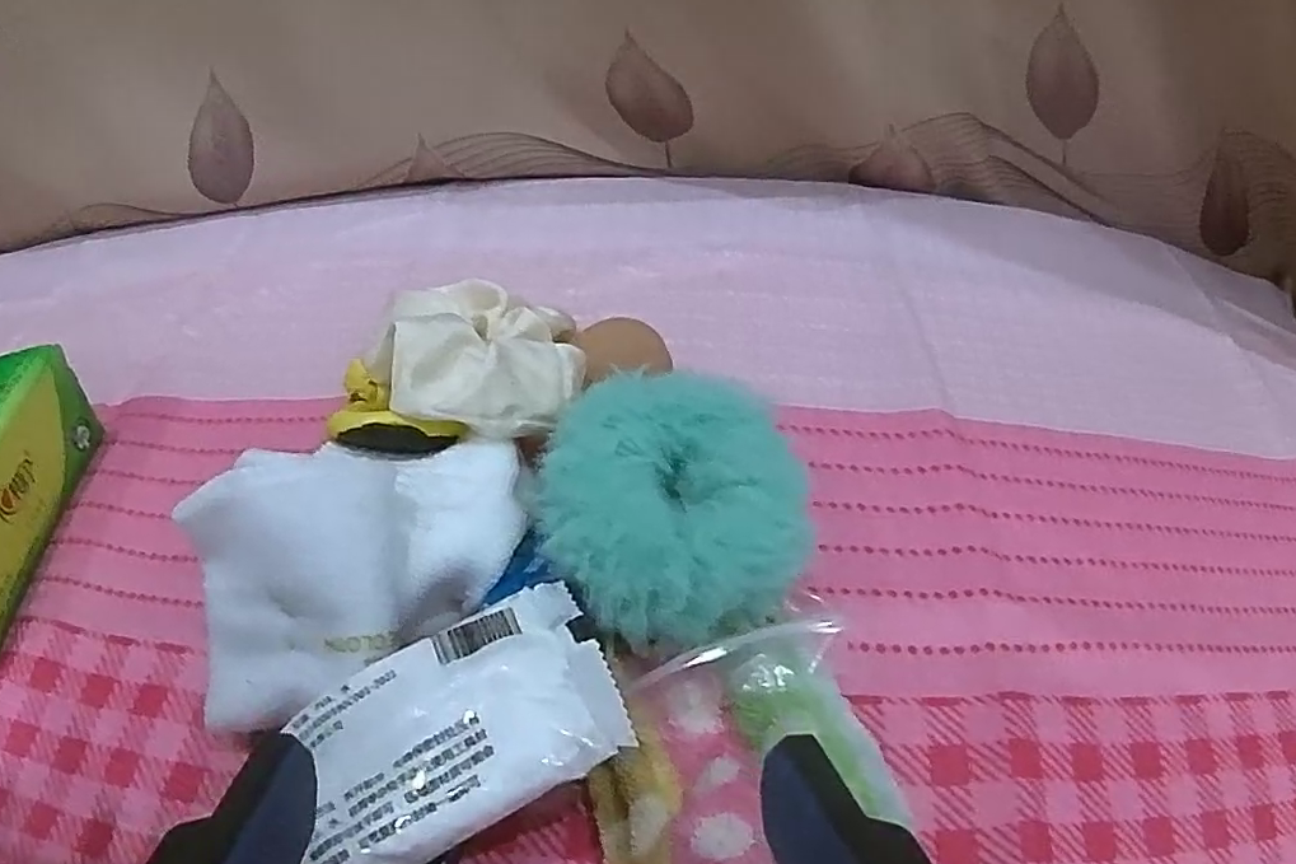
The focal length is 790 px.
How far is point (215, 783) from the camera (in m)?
0.22
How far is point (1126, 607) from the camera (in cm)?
21.9
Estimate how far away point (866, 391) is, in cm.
29.9
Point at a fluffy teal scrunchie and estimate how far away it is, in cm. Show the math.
Location: (673, 514)
Opposite edges: (537, 524), (807, 496)
Apparent size = √((807 - 537)² + (524 - 496)²) = 271 px
Physical size ≈ 7.3 cm
Depth = focal length × physical size / apparent size = 790 × 7.3 / 271 = 21.3 cm
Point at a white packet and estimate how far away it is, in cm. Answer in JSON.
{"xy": [462, 727], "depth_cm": 17.8}
